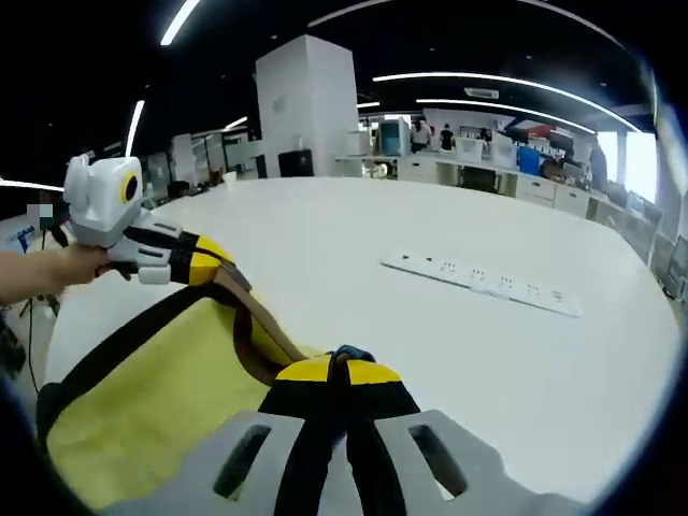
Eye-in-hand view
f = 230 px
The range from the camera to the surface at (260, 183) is 1.148m.
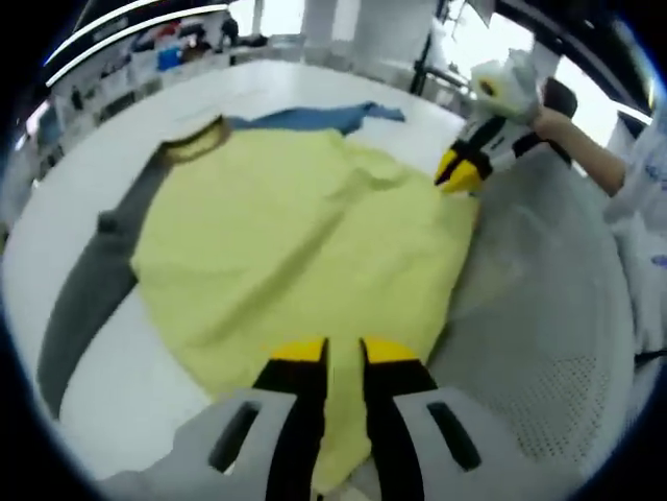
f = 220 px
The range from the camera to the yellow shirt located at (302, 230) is 0.205m.
